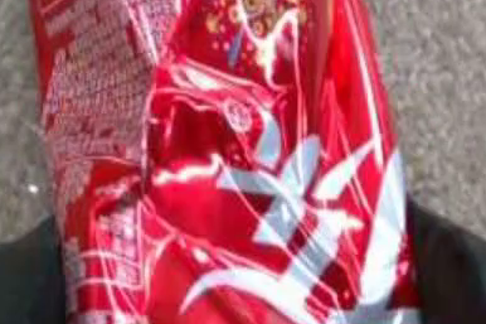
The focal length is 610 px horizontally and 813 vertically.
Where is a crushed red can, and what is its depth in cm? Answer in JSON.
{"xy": [224, 168], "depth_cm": 10.6}
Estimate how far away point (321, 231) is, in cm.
10.8
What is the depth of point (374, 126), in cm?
11.5
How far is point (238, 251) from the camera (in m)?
0.10
